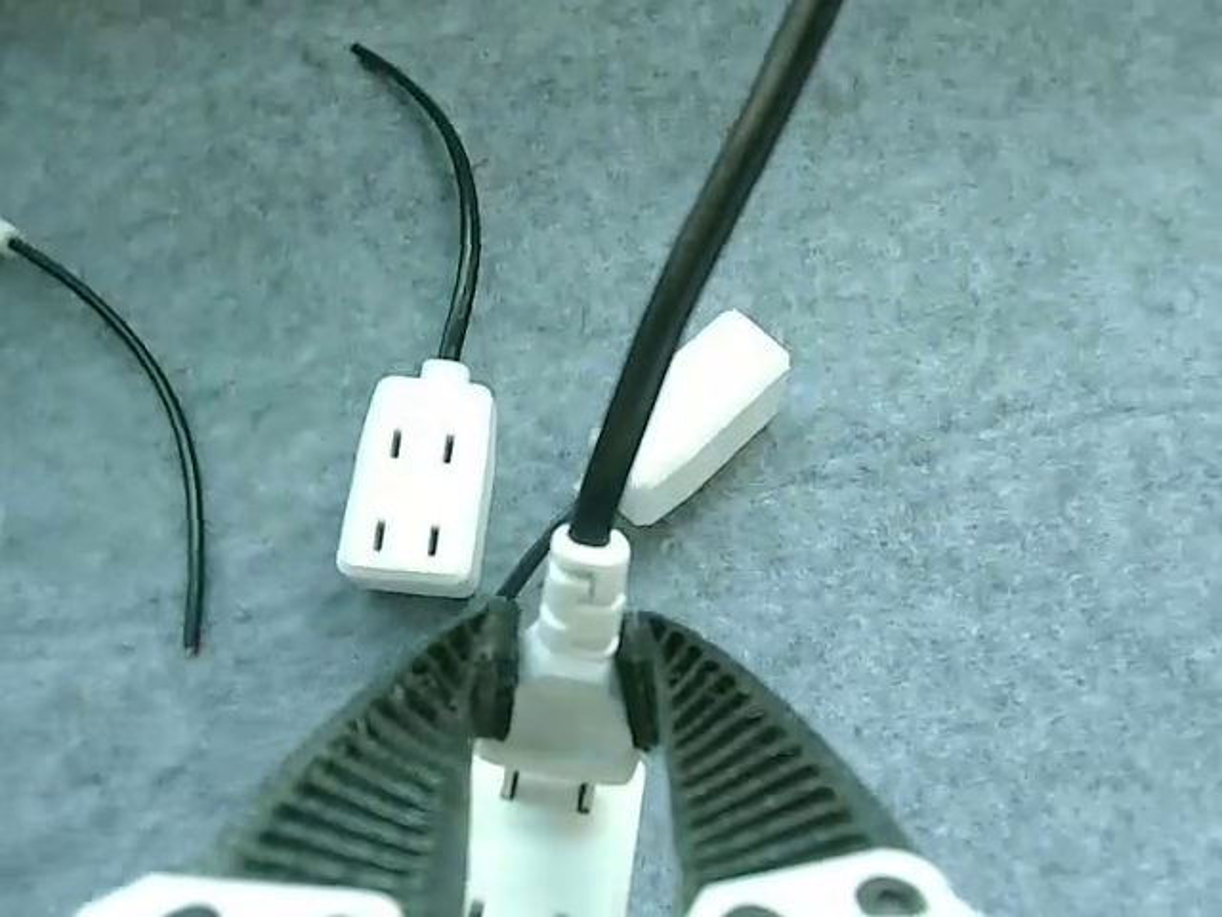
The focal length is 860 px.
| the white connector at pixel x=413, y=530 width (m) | 0.031 |
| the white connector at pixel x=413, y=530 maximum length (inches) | 2.2 |
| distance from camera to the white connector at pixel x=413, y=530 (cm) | 19.3 |
